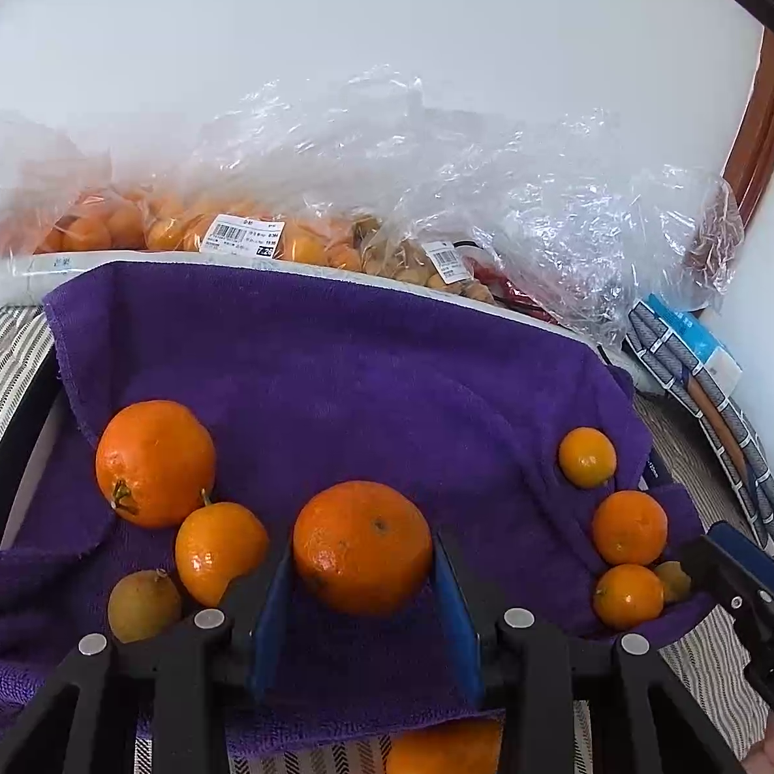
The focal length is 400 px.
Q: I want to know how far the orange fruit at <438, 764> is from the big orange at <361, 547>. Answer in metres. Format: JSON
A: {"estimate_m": 0.068}
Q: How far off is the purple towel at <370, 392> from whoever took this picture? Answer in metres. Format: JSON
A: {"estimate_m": 0.205}
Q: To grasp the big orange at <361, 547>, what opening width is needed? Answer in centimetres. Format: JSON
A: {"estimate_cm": 3.7}
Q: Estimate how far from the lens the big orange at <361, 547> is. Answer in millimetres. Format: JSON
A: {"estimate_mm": 101}
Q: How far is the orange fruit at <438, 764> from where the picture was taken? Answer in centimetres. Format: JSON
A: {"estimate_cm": 8.2}
